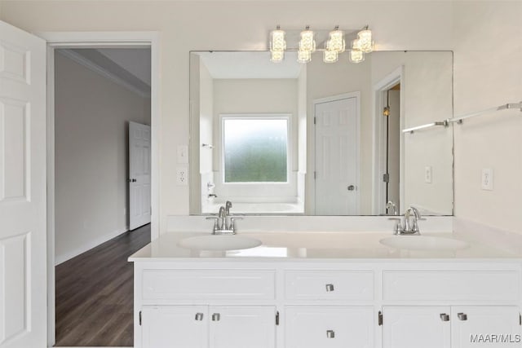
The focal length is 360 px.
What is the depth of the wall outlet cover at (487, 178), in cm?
187.1
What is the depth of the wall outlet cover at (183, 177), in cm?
225.0
